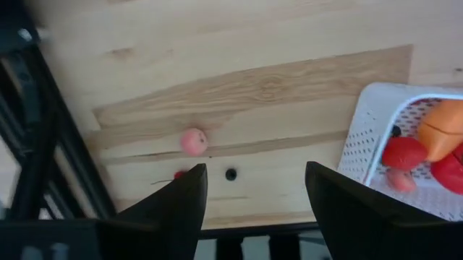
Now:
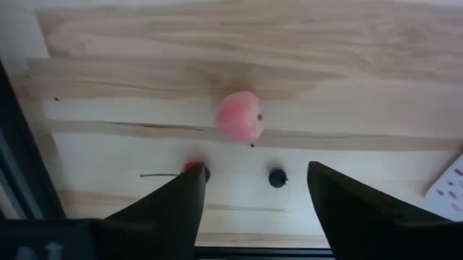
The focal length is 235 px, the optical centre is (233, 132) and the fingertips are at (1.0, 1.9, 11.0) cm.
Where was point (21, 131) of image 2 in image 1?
[91, 167]
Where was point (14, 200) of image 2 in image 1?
[94, 208]
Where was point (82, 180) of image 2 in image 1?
[124, 191]
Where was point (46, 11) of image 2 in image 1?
[96, 108]
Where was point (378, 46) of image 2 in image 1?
[259, 90]
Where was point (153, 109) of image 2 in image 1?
[151, 145]
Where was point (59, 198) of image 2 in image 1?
[114, 204]
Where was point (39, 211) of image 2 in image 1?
[105, 212]
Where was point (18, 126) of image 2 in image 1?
[90, 165]
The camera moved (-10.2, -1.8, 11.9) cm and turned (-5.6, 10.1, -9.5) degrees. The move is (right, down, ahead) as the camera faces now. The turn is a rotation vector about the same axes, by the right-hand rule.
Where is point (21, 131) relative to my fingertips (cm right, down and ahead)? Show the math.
Same point in image 1: (91, 167)
Lens distortion: small, but there's too little parallax to triangulate reliably
Depth ≈ 17.1 cm
Right of the camera ≈ -15.7 cm
Down from the camera ≈ -0.1 cm
Offset = (right, down, depth) - fingertips = (-15.7, -0.1, 17.1) - (1.0, 1.9, 11.0) = (-16.7, -2.0, 6.1) cm
Between the fingers? no
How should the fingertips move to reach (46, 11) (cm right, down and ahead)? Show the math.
Same point in image 1: (96, 108)
Lens distortion: small
Corrected for the turn = (96, 108) rotated by (5.6, -10.1, 9.5) degrees = (39, 50)
Parallax in y = 50 - 11 = 39 px
Pixels from centre = 50 - 132 = -82 px
Depth = (focal length × move down - pixels from centre × move ahead) / parallax = (235 × (-1.8) - (-82) × 11.9) / 39 = (-423 - (-975.8)) / 39 = 552.8 / 39 = 14.2 cm
Right of the camera ≈ -11.5 cm
Down from the camera ≈ -7.4 cm
Offset = (right, down, depth) - fingertips = (-11.5, -7.4, 14.2) - (1.0, 1.9, 11.0) = (-12.5, -9.3, 3.2) cm
Between the fingers? no
